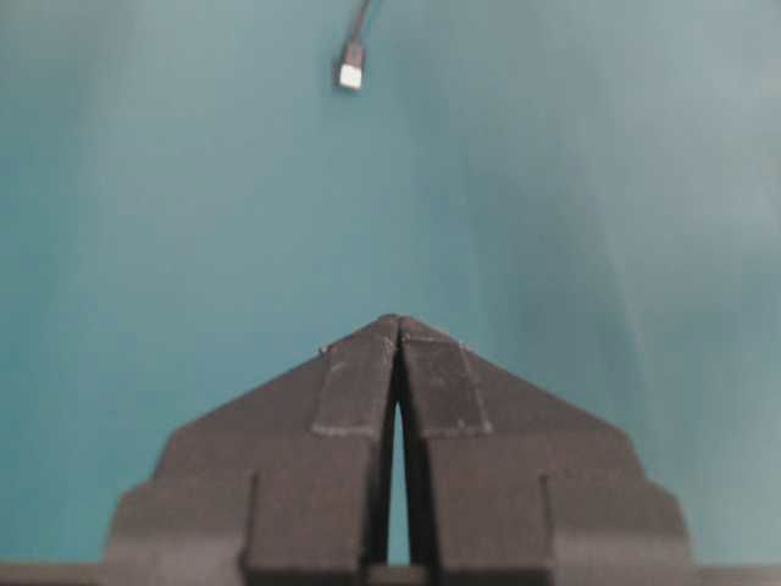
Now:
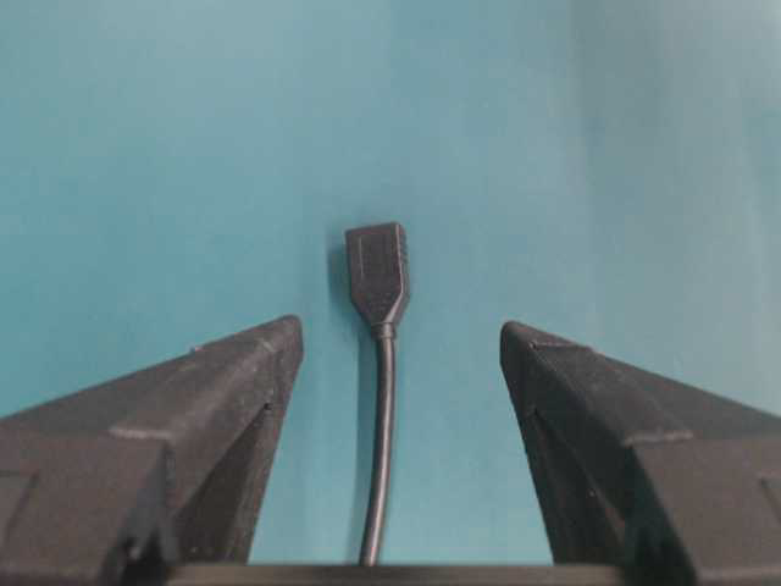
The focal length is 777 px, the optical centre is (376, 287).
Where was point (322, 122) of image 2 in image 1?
[319, 317]
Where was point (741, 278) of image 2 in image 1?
[611, 410]
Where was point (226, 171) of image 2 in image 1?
[252, 352]
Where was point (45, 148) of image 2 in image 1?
[128, 340]
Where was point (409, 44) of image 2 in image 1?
[376, 264]
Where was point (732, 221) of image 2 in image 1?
[602, 372]
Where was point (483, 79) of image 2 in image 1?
[427, 285]
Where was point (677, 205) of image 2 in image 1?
[563, 362]
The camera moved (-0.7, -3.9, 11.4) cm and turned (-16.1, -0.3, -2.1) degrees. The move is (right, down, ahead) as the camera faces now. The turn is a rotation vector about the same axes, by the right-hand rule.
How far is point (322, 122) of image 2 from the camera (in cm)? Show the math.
In image 1: (319, 317)
Lens distortion: small
Without the rotation = (319, 317) rotated by (16.1, 0.3, 2.1) degrees = (324, 93)
Disparity in y = 93 - 122 = -29 px
Pixels from centre = 93 - 287 = -194 px
Depth = (focal length × move down - pixels from centre × move ahead) / disparity = (777 × (-3.9) - (-194) × 11.4) / (-29) = (-3030.3 - (-2211.6)) / (-29) = -818.7 / (-29) = 28.2 cm
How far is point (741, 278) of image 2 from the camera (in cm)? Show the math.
In image 1: (611, 410)
Lens distortion: small
Without the rotation = (611, 410) rotated by (16.1, 0.3, 2.1) degrees = (613, 199)
Disparity in x = 613 - 741 = -128 px
Pixels from centre = 613 - 376 = 237 px
Depth = (focal length × move right - pixels from centre × move ahead) / disparity = (777 × (-0.7) - 237 × 11.4) / (-128) = (-543.9 - 2701.8) / (-128) = -3245.7 / (-128) = 25.4 cm
